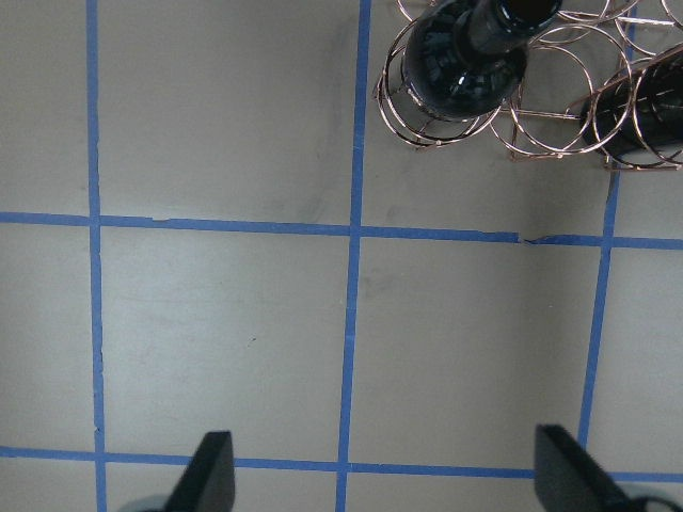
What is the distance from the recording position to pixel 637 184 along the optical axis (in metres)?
0.458

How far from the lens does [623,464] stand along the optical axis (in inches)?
19.63

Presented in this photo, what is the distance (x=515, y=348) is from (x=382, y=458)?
0.568 feet

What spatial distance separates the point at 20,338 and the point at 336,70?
1.308ft

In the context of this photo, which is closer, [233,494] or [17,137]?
[233,494]

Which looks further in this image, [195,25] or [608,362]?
[608,362]

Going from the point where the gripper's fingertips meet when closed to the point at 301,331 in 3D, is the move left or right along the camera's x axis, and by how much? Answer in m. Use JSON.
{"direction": "left", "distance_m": 0.056}

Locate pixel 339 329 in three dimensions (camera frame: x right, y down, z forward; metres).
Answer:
(-0.008, 0.074, 0.479)

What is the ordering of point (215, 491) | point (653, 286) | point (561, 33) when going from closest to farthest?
point (215, 491) → point (561, 33) → point (653, 286)

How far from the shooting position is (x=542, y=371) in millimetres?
485

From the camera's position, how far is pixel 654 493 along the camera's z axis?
502mm

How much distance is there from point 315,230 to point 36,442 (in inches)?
14.03

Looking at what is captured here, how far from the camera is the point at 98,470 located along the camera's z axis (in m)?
0.500

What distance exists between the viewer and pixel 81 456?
19.61 inches

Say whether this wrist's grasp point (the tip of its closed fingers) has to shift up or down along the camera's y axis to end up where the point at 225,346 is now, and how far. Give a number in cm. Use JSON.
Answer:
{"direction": "down", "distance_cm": 3.1}

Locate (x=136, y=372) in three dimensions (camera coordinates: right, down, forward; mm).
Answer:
(-209, 118, 485)

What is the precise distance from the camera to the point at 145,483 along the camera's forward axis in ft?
1.648

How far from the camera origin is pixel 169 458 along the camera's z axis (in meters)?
0.498

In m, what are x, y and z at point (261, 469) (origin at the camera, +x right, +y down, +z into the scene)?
(-0.087, 0.220, 0.500)

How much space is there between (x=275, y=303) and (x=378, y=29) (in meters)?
0.268

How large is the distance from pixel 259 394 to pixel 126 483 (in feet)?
0.557

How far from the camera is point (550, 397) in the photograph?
0.489m

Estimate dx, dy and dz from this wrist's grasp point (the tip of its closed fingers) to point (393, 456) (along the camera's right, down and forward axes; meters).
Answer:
(0.035, 0.145, 0.338)

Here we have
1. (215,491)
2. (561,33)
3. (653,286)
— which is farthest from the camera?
(653,286)

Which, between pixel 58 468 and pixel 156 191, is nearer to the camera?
pixel 156 191

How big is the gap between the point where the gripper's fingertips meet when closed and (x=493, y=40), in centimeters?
18.2

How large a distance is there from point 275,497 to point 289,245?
0.261 metres
